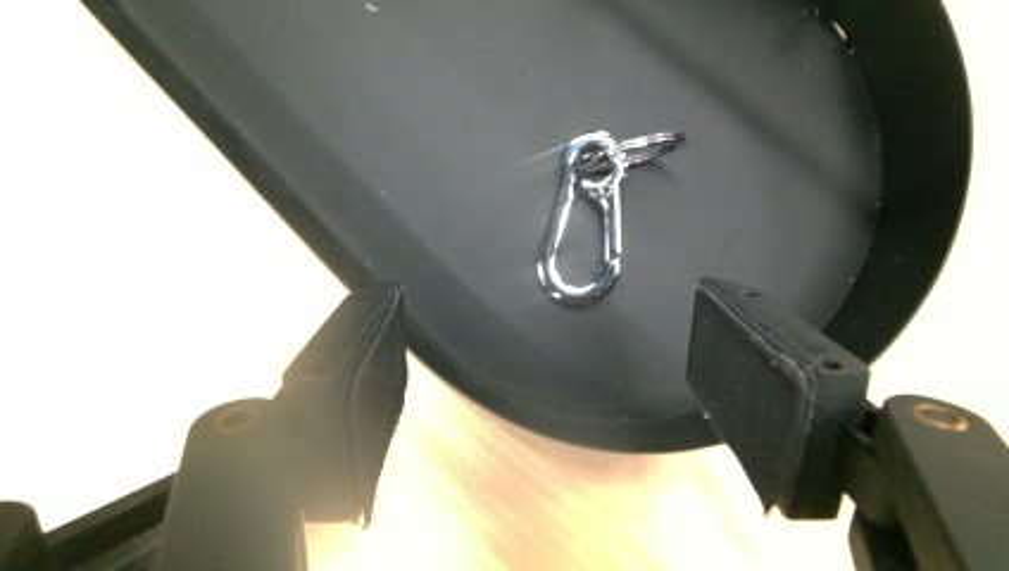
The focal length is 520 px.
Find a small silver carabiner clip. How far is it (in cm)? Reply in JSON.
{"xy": [598, 158], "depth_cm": 15.3}
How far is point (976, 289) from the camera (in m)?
0.148
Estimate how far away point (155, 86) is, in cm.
16.4
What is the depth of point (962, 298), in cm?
14.8
